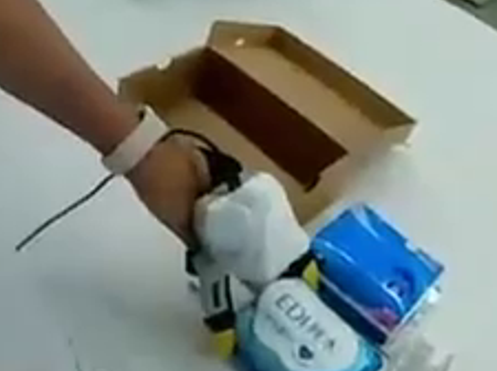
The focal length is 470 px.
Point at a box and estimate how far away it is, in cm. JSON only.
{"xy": [255, 89], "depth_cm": 62.9}
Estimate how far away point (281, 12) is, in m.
0.956
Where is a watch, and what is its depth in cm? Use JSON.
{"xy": [153, 129], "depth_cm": 35.7}
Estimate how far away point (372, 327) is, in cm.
48.1
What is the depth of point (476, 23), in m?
1.104
